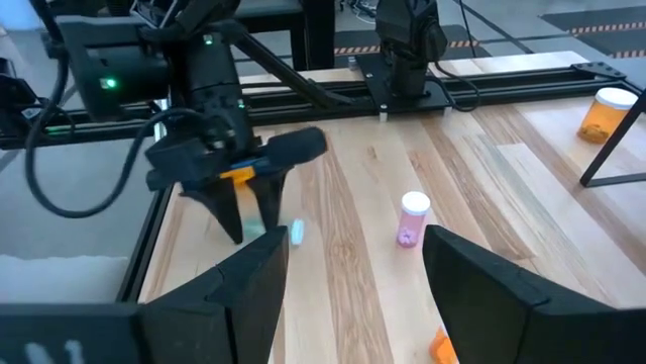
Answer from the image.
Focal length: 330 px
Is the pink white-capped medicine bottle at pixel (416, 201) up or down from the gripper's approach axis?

down

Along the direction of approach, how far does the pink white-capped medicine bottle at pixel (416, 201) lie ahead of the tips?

0.191 metres

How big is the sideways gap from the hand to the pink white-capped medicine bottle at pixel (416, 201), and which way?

right 0.074 metres

